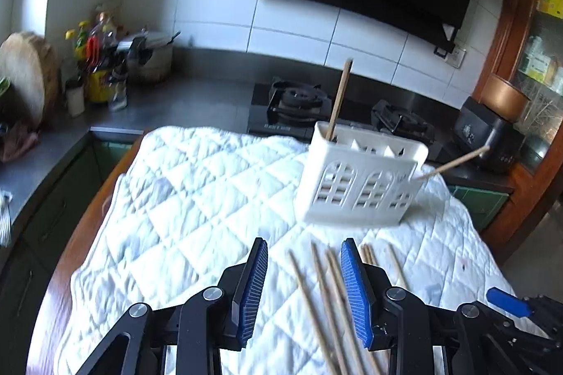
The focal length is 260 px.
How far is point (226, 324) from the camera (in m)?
0.068
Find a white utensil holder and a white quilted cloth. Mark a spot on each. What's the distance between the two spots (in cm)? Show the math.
White utensil holder: pixel (359, 179), depth ≈ 34.6 cm
White quilted cloth: pixel (197, 194), depth ≈ 38.1 cm
Offset across the image ≈ 24.8 cm
Depth offset = 38.1 − 34.6 = 3.5 cm
Straight-line distance = √(offset across the image² + depth offset²) = √(24.8² + 3.5²) = 25.0 cm
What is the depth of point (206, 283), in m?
0.269
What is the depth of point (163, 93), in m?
0.716
